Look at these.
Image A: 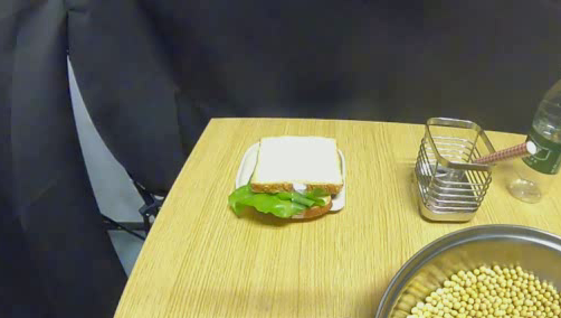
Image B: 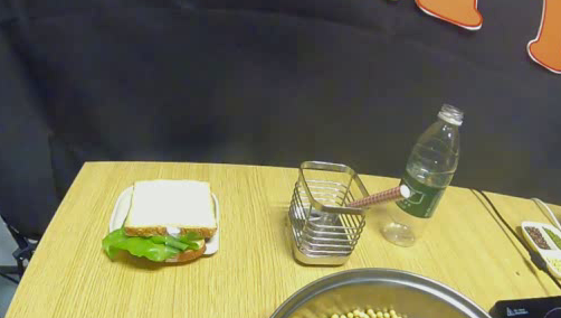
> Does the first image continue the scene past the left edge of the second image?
Yes
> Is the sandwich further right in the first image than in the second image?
Yes
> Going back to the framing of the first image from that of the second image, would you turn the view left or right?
Left
